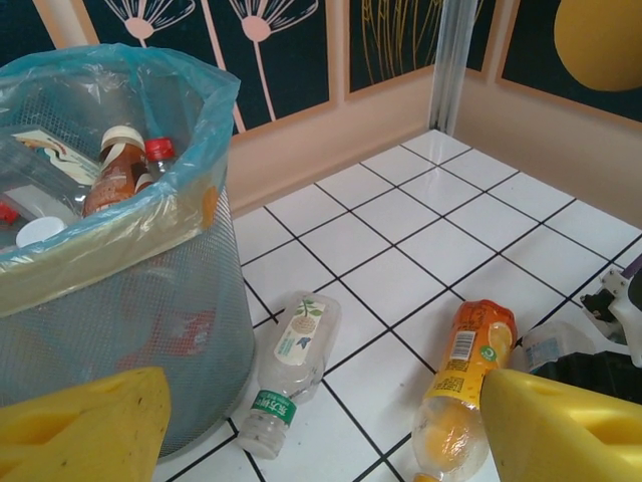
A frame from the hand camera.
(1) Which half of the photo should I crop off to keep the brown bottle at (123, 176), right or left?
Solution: right
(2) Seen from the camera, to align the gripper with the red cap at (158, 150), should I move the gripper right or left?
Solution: left
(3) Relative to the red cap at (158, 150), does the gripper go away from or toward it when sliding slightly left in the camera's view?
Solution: toward
